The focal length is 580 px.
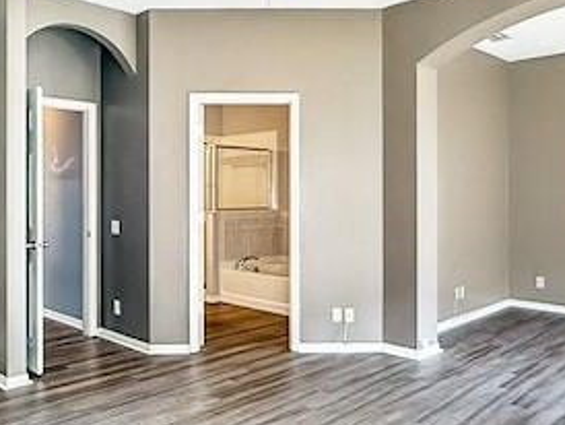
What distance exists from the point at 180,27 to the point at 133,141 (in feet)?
3.48

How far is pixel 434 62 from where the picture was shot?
4696 millimetres

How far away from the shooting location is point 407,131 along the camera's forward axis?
471 centimetres

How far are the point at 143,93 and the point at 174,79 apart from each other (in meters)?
0.30

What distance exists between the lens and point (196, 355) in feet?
16.0

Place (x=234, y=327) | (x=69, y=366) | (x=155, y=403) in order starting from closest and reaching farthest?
(x=155, y=403), (x=69, y=366), (x=234, y=327)

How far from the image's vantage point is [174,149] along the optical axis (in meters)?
4.90

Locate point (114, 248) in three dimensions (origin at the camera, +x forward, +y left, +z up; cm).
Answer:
(536, 154, -33)

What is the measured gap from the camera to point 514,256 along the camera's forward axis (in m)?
6.90

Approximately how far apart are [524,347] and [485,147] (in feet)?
7.94

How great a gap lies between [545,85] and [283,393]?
4.81 m

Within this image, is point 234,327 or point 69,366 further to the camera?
point 234,327

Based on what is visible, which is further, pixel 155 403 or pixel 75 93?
pixel 75 93

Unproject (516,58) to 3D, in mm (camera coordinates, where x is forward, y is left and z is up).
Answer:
(6683, -2718, 1786)

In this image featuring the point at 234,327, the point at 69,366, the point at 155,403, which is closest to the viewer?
the point at 155,403

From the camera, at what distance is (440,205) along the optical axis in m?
5.94

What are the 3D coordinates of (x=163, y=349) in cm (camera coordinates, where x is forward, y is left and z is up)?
(492, 100, -115)

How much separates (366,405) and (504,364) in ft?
5.00

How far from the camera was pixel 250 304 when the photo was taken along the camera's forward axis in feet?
23.2

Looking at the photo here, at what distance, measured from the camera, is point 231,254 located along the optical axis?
767 cm

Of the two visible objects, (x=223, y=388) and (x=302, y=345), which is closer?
(x=223, y=388)

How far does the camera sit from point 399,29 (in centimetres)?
472

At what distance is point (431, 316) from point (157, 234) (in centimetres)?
241
